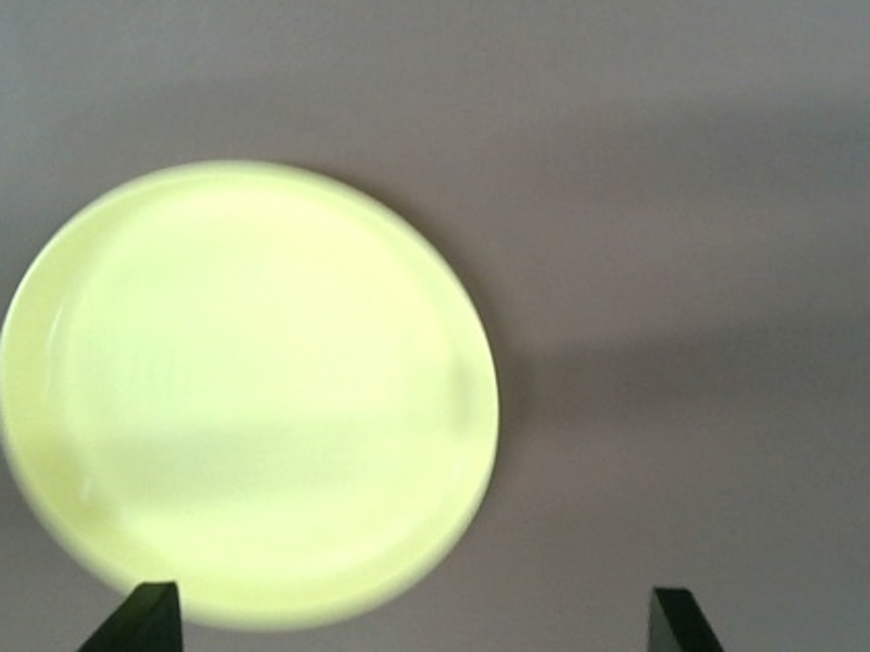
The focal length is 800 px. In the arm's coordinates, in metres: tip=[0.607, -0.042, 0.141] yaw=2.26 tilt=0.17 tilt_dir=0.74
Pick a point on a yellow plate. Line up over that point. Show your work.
Yellow plate: at (249, 395)
Going straight down, the gripper lands at: (440, 369)
Error right in the picture ≈ -0.074 m
Error up in the picture ≈ -0.011 m
Picture right, in the arm's axes = (cos(yaw), sin(yaw)) = (cos(2.26), sin(2.26)) = (-0.636, 0.772)
Picture up, in the arm's axes = (-sin(yaw), cos(yaw)) = (-0.772, -0.636)
Move = error right · picture right + error up · picture up = -0.074 · (-0.636, 0.772) + (-0.011) · (-0.772, -0.636) = (0.056, -0.050) m
Target = tip + move = (0.607, -0.042) + (0.056, -0.050) = (0.663, -0.092) m
Distance to move = √(0.056² + (-0.050)²) = 0.075 m
Lined up before moving (within 0.02 m)? 0.075 ≥ 0.02, so no
